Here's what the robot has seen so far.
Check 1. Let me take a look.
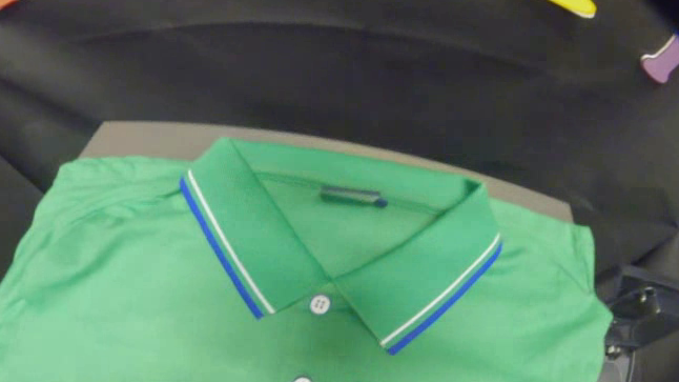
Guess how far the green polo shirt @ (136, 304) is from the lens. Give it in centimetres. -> ~14.0 cm
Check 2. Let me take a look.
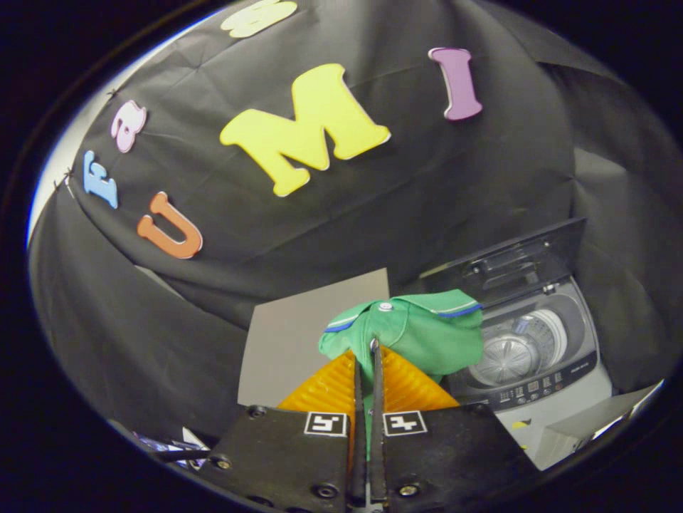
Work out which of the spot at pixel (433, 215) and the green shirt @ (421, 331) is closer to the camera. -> The green shirt @ (421, 331)
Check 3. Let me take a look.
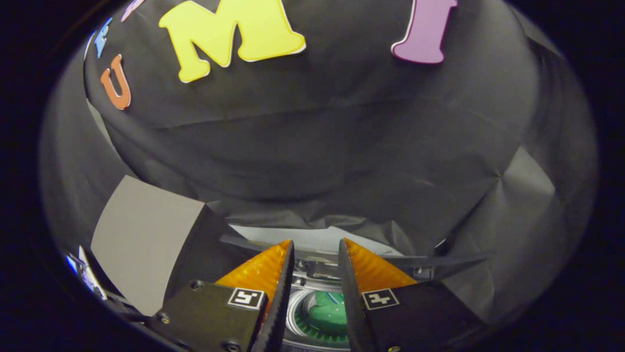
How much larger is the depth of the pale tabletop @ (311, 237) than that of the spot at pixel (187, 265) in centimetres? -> ~105.5 cm
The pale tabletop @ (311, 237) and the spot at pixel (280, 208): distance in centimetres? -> ~32.8 cm
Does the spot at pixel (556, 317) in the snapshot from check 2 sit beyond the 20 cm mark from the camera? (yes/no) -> Yes
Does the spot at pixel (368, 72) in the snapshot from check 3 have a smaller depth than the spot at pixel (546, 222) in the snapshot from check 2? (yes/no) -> Yes
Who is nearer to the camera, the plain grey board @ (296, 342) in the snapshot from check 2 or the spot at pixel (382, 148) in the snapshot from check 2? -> The plain grey board @ (296, 342) in the snapshot from check 2
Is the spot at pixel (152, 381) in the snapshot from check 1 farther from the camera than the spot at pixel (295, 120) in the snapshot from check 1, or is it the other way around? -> The spot at pixel (295, 120) in the snapshot from check 1
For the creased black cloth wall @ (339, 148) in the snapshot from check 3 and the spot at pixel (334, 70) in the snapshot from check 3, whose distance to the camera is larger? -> The creased black cloth wall @ (339, 148) in the snapshot from check 3
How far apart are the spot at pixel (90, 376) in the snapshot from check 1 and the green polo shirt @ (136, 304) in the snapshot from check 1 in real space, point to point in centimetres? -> ~5.3 cm
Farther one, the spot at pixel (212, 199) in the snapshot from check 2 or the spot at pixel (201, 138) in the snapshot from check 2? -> The spot at pixel (212, 199) in the snapshot from check 2
